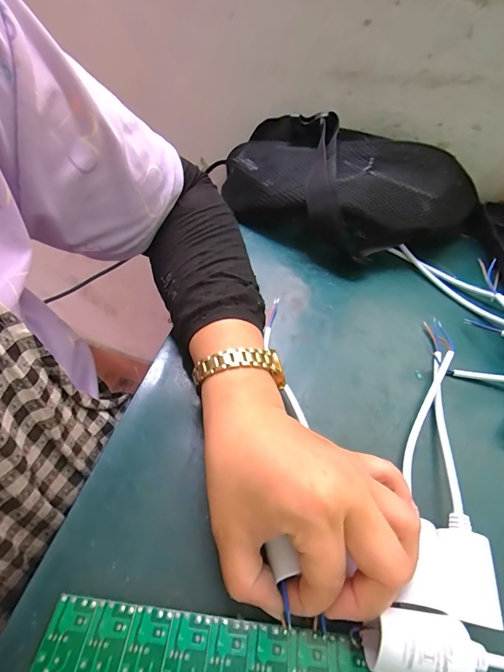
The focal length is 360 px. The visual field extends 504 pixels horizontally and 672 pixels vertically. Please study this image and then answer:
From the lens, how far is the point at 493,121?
35.8 cm

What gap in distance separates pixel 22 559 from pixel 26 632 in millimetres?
40

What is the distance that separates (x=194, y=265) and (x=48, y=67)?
138 mm

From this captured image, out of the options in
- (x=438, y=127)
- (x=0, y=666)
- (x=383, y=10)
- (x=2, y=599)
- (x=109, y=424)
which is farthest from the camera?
(x=438, y=127)

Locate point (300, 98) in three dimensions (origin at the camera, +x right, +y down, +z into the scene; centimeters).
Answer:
(6.0, -29.8, 45.1)

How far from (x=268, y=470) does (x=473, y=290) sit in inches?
11.25

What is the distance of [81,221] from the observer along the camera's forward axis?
244mm

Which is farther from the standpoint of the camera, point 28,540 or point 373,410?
point 373,410

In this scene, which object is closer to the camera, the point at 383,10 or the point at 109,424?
the point at 109,424

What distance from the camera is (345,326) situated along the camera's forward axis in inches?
12.47

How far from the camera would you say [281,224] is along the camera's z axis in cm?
37.9

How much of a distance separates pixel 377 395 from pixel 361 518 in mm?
130

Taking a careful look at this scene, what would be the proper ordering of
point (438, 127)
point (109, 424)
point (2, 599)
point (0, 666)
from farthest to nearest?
1. point (438, 127)
2. point (109, 424)
3. point (2, 599)
4. point (0, 666)

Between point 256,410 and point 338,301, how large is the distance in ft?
0.562

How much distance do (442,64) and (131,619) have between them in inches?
19.61

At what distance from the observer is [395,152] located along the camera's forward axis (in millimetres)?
371

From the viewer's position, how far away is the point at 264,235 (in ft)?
1.291

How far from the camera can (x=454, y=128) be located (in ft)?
1.272

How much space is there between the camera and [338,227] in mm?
340

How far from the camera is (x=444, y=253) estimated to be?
375 millimetres

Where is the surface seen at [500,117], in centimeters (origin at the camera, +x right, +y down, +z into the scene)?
(24.3, -21.3, 35.1)

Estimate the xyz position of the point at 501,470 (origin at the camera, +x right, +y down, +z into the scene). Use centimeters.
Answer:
(17.8, 9.6, 25.7)

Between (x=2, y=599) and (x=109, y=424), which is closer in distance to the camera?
(x=2, y=599)
